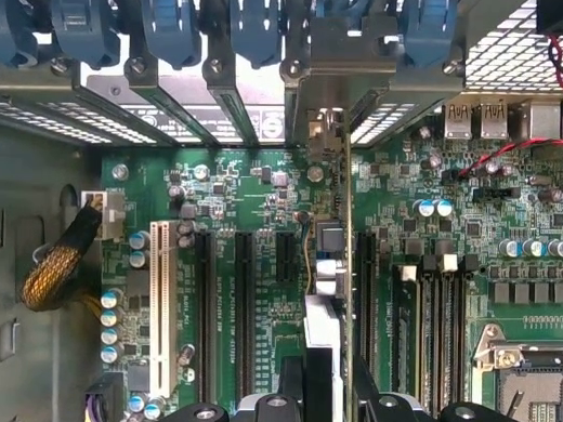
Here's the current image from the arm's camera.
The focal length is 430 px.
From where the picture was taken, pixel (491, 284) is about 21.9 cm away.
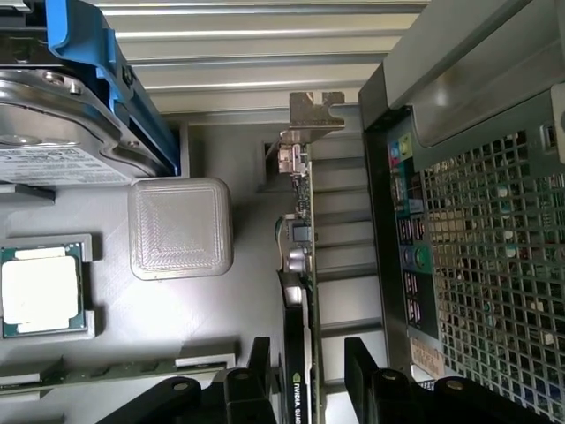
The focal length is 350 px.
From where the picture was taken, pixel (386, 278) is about 23.2 cm away.
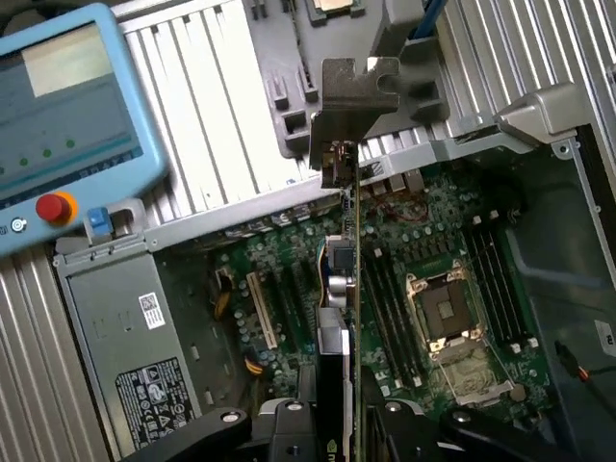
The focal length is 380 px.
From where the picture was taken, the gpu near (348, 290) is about 13.7 cm away.
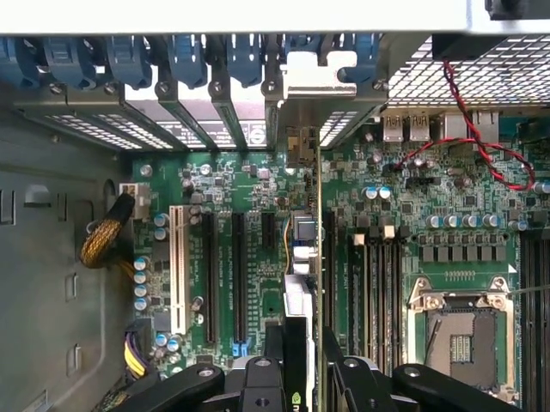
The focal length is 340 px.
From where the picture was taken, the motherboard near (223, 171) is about 23.7 cm away.
